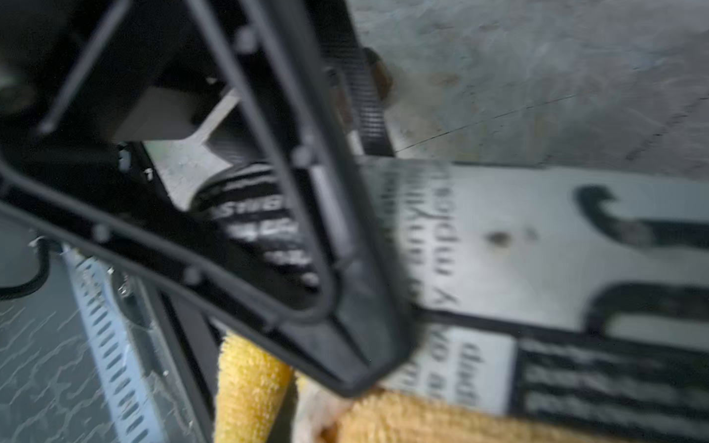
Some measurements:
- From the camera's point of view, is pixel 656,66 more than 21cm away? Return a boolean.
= True
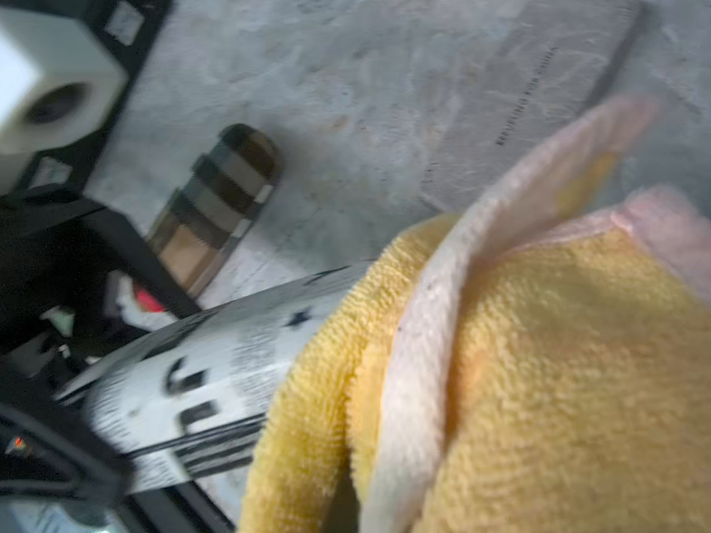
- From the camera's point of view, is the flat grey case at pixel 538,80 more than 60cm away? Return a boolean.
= False
